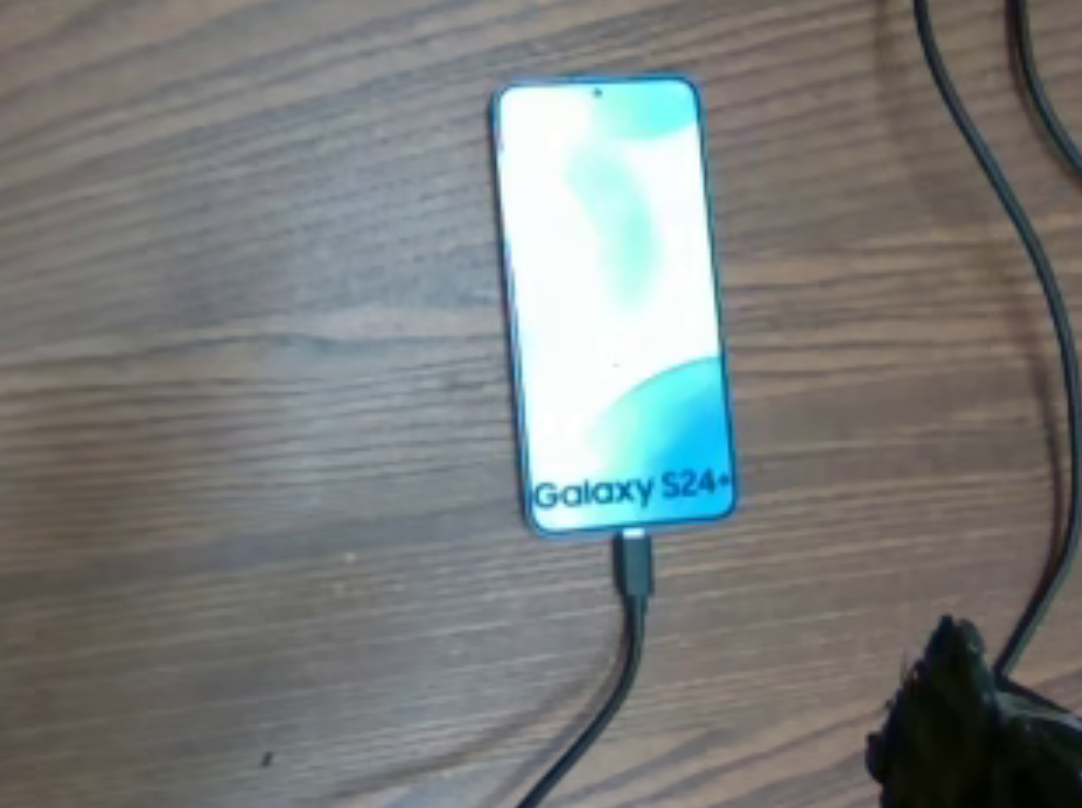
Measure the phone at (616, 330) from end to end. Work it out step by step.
Actual span ≈ 15.7 cm
Edge pixels: (595, 80), (634, 526)
Span in pixels = √((634 − 595)² + (526 − 80)²) = 448 px
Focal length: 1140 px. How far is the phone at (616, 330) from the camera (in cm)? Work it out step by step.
Distance = focal length × actual span ÷ span in pixels = 1140 × 15.7 ÷ 448 = 40.0 cm
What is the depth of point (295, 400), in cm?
39.0
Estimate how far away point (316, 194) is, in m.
0.40
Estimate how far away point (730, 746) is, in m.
0.40
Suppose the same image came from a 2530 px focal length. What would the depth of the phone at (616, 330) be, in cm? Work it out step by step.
Distance = focal length × actual span ÷ span in pixels = 2530 × 15.7 ÷ 448 = 88.7 cm
